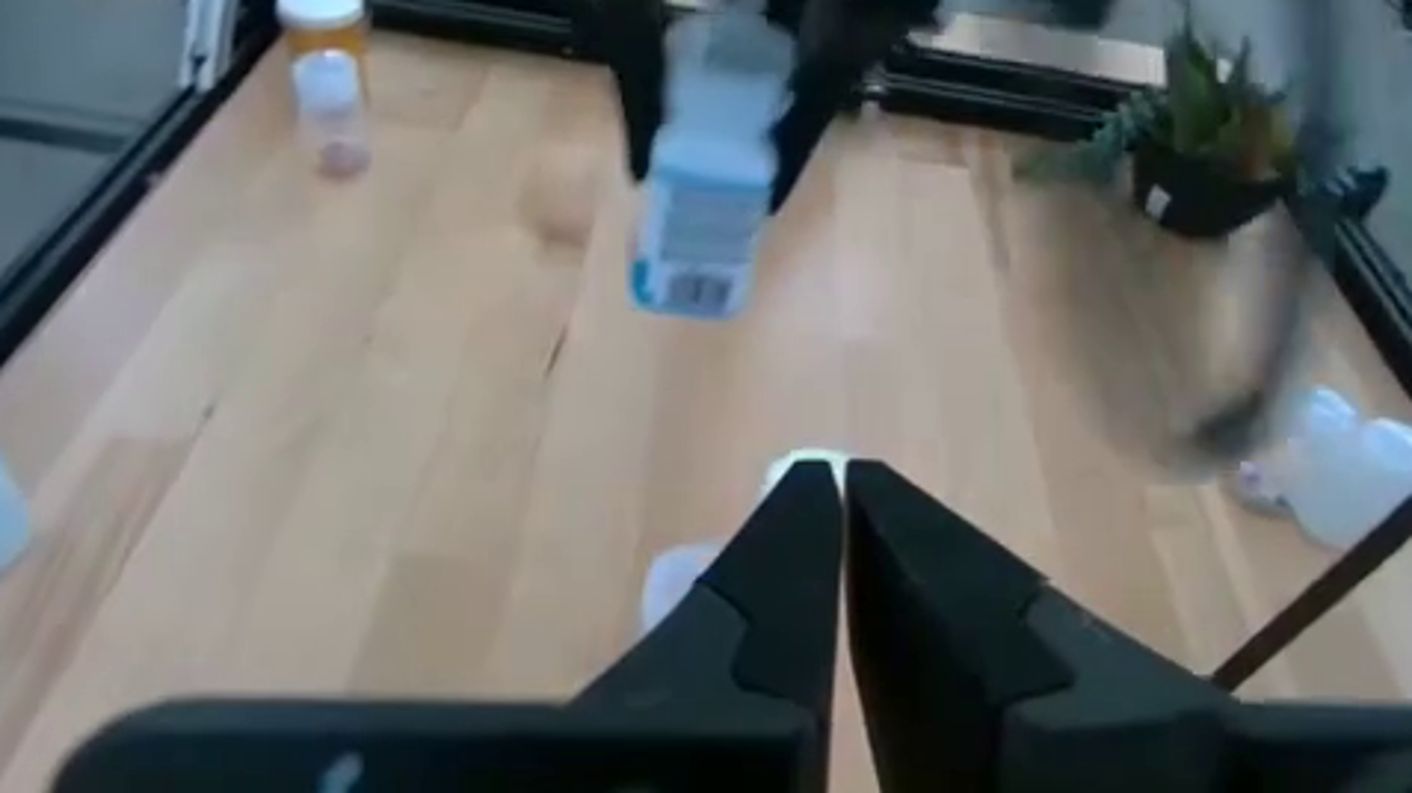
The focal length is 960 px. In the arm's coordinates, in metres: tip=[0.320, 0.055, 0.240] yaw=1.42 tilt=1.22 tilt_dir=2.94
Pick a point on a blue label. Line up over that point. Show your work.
Blue label: at (697, 196)
Where the gripper would land: below the picture
Error right in the picture ≈ -0.014 m
Error up in the picture ≈ 0.164 m
Picture right, in the arm's axes = (cos(yaw), sin(yaw)) = (cos(1.42), sin(1.42)) = (0.150, 0.989)
Picture up, in the arm's axes = (-sin(yaw), cos(yaw)) = (-0.989, 0.150)
Move = error right × picture right + error up × picture up = -0.014 × (0.150, 0.989) + 0.164 × (-0.989, 0.150) = (-0.164, 0.011) m
Goal = tip + move = (0.320, 0.055) + (-0.164, 0.011) = (0.156, 0.066) m
Distance to move = √((-0.164)² + 0.011²) = 0.164 m
Lined up before moving (within 0.02 m)? 0.164 ≥ 0.02, so no
